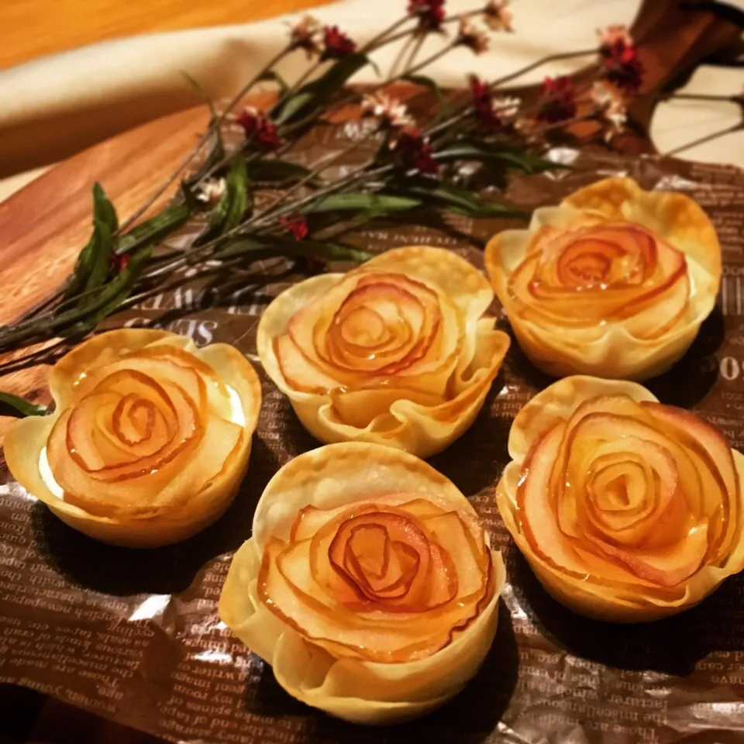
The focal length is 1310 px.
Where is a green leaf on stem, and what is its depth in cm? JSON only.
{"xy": [498, 156], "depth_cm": 44.0}
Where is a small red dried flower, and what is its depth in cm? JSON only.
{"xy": [620, 59], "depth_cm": 45.8}
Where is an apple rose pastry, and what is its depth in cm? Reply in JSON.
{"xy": [366, 584], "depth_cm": 31.9}
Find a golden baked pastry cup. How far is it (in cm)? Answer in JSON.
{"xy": [394, 390], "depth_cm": 36.3}
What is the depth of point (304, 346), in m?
0.38
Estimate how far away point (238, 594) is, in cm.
33.3
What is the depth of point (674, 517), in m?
0.33
